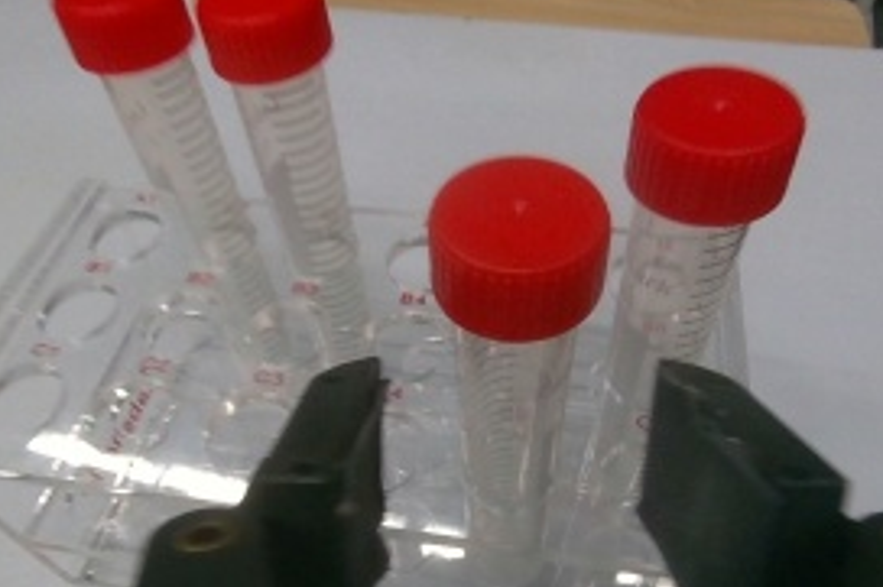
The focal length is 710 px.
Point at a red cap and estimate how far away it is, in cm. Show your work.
Pixel: (517, 212)
Edges: (519, 160), (519, 338)
Size in the image = 338 - 160 = 178 px
Actual size ≈ 2.1 cm
Distance = focal length × actual size / size in the image = 710 × 2.1 / 178 = 8.4 cm
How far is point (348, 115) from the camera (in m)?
0.308
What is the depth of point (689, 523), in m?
0.087
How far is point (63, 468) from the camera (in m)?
0.130
